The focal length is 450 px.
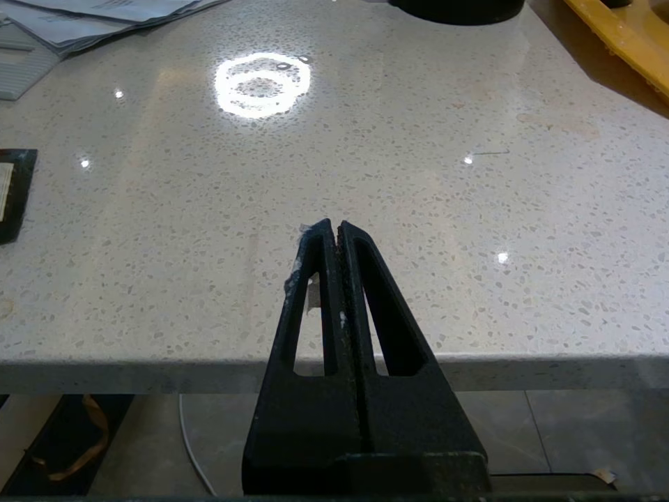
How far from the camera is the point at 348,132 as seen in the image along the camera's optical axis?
328 millimetres

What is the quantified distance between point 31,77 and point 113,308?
0.843 ft

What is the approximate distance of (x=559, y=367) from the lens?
0.743 feet

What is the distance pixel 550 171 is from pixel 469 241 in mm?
91

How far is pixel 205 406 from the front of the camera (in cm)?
105.2

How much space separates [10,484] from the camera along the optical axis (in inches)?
28.48

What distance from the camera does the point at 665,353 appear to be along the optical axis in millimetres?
227

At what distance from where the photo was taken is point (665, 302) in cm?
24.6

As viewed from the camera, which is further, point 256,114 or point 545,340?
point 256,114

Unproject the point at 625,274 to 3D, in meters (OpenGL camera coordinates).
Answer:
(0.156, -0.013, -0.257)

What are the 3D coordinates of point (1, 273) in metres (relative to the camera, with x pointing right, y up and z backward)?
(-0.183, -0.012, -0.232)

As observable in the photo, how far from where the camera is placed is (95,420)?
0.90 metres

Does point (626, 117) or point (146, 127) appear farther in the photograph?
point (626, 117)

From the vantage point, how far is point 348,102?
35.4 centimetres

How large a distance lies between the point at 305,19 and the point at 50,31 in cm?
24.0

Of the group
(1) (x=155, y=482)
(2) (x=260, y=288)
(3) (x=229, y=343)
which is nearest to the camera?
(3) (x=229, y=343)

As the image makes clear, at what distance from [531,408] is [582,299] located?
972mm

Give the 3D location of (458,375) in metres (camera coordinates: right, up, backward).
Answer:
(0.060, -0.060, -0.225)

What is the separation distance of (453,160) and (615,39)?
186mm

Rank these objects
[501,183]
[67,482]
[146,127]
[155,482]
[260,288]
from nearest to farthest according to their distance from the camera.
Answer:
[260,288] < [501,183] < [146,127] < [67,482] < [155,482]

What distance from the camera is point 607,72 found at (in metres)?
0.40

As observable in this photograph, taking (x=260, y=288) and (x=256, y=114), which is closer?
(x=260, y=288)

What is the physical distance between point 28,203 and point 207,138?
124 mm
